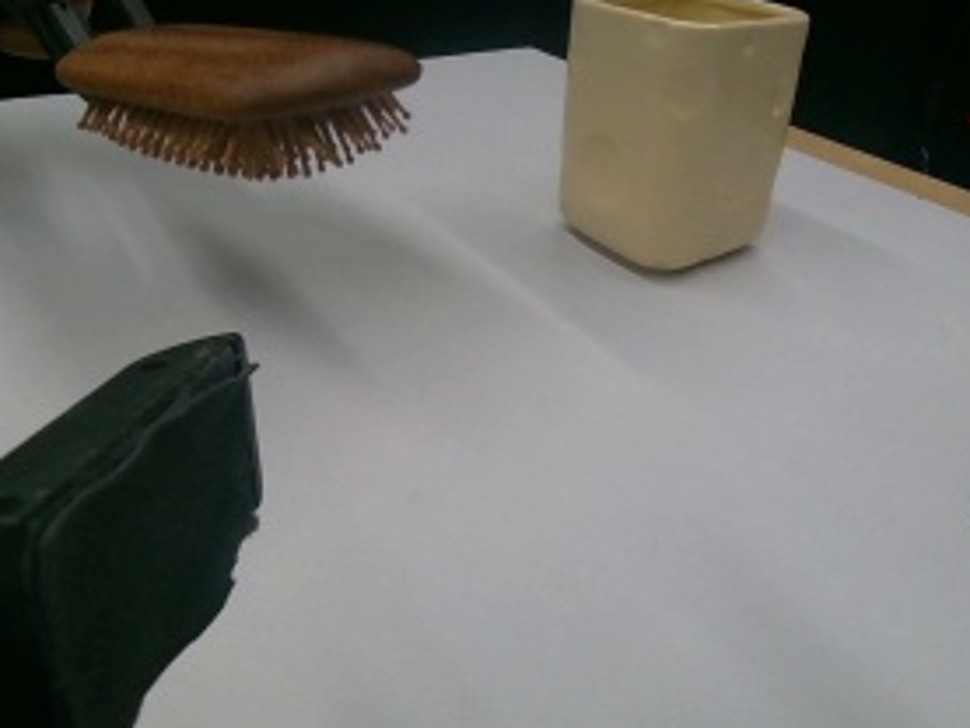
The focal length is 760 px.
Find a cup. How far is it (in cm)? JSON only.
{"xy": [688, 54], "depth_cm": 28.8}
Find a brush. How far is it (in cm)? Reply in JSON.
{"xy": [232, 99], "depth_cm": 23.4}
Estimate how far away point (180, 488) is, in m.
0.072
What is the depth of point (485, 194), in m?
0.412
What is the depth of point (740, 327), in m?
0.312
